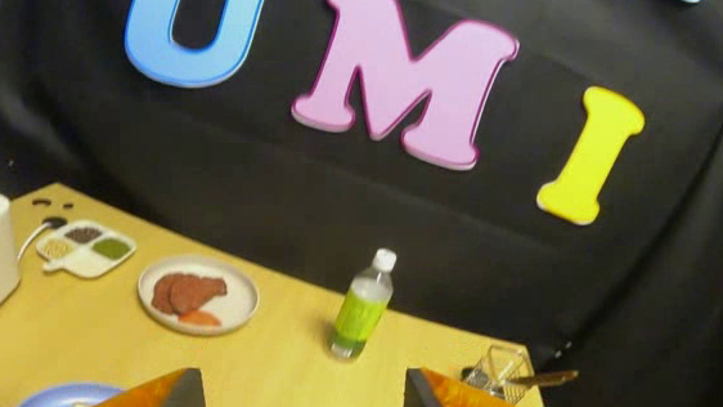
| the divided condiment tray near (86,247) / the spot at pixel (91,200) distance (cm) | 26 |
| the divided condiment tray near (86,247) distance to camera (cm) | 63 |
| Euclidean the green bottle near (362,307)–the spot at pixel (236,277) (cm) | 26 |
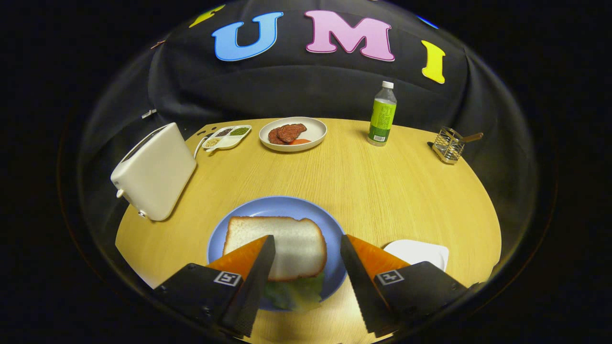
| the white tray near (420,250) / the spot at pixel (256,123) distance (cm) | 66 |
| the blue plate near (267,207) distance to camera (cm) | 24 |
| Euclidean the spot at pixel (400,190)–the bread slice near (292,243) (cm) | 25 |
